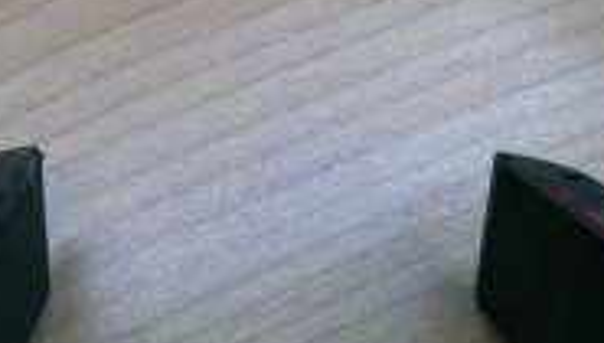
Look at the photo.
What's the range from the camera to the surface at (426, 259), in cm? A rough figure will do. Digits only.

12

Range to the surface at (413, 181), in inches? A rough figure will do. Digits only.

5

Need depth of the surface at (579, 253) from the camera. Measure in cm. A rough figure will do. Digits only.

8

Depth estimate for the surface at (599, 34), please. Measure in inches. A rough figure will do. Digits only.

6

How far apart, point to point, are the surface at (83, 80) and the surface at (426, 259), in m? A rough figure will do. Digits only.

0.07

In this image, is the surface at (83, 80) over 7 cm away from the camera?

Yep.

